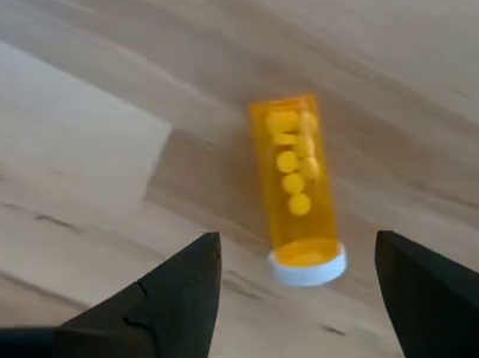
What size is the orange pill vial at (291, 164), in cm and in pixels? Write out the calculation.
Actual size ~ 6.7 cm
Edges: (281, 99), (312, 285)
Apparent size = sqrt((312 - 281)**2 + (285 - 99)**2) = 189 px
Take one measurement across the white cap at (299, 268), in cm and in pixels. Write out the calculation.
Actual size ~ 2.6 cm
Edges: (273, 271), (345, 263)
Apparent size = sqrt((345 - 273)**2 + (271 - 263)**2) = 72 px
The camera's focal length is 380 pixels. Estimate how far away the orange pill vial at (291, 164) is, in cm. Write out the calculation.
Depth = focal length * actual size / apparent size = 380 * 6.7 / 189 = 13.5 cm
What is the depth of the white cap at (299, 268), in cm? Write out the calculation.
Depth = focal length * actual size / apparent size = 380 * 2.6 / 72 = 13.7 cm
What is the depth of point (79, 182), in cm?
15.1
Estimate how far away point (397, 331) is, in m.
0.092
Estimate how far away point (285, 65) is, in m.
0.138
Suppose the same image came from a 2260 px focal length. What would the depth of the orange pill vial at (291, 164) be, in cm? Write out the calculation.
Depth = focal length * actual size / apparent size = 2260 * 6.7 / 189 = 80.1 cm
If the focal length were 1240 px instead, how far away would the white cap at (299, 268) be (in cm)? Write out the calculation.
Depth = focal length * actual size / apparent size = 1240 * 2.6 / 72 = 44.8 cm
